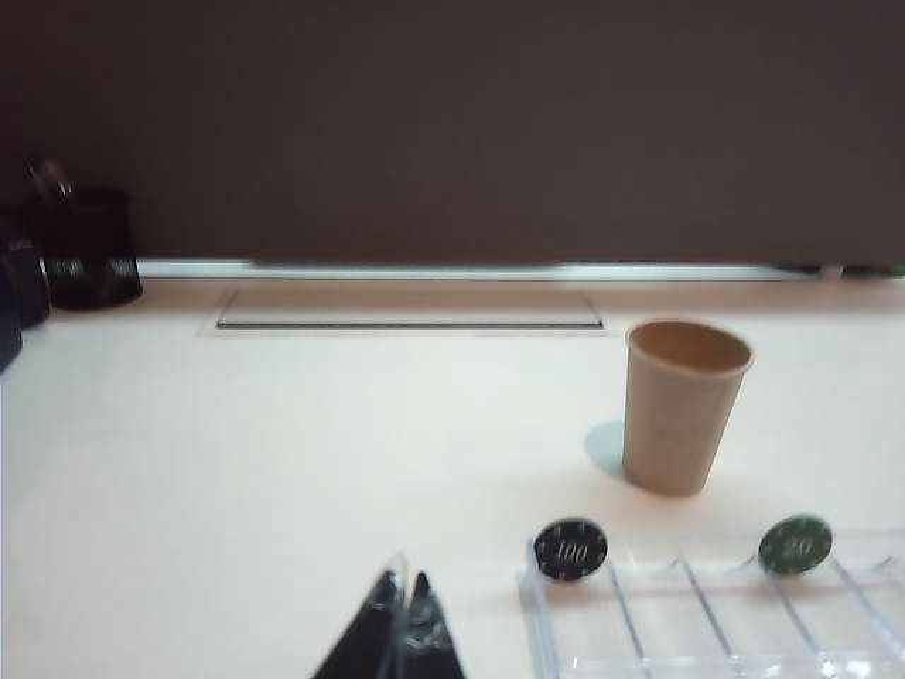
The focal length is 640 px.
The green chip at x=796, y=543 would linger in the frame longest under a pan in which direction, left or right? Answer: right
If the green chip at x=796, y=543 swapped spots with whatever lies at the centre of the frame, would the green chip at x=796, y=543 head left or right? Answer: left
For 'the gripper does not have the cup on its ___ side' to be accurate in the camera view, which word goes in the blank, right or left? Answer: left
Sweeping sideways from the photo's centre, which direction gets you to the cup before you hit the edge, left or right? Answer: right
